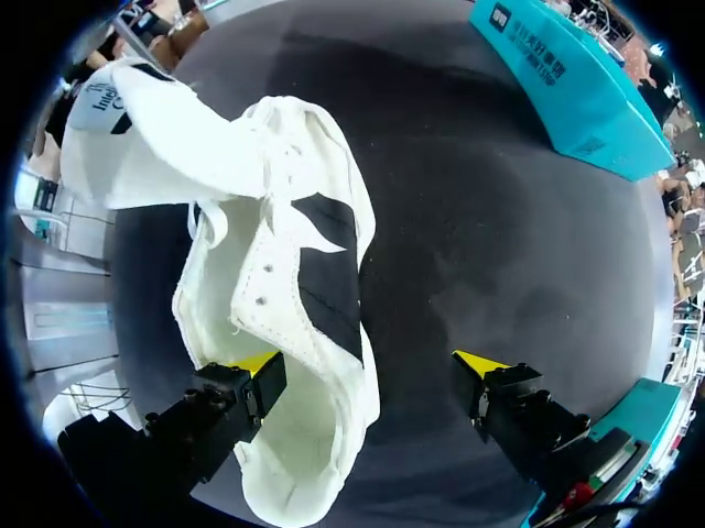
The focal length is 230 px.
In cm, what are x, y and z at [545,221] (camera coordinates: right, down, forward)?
(18.6, -5.1, 18.6)

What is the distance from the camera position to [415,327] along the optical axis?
179 millimetres

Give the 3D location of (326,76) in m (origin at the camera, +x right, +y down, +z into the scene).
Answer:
(-0.049, -0.231, 0.200)

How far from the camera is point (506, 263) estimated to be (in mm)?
183

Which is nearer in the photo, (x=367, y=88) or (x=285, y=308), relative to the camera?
(x=285, y=308)

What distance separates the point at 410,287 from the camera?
18.2cm

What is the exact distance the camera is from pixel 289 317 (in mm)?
84

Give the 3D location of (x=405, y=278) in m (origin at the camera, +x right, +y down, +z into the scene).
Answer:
(0.030, 0.006, 0.183)

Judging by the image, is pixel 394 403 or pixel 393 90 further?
pixel 393 90

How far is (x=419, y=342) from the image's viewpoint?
0.585ft

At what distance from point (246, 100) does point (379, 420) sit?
0.379 meters

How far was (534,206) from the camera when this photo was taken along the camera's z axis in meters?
0.187

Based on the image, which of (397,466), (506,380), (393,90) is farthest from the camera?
(393,90)

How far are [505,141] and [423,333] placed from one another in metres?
0.221

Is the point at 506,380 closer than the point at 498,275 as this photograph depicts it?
Yes

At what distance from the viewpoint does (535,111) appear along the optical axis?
0.197 m

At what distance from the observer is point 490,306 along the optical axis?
180 millimetres

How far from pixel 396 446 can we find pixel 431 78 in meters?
0.400

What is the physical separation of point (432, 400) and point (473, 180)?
0.665ft

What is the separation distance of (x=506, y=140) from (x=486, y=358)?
0.748 feet

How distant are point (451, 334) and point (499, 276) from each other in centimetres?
6.8

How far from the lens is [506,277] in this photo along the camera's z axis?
182 millimetres

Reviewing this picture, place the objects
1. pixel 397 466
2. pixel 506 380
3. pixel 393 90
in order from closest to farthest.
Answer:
pixel 506 380
pixel 397 466
pixel 393 90
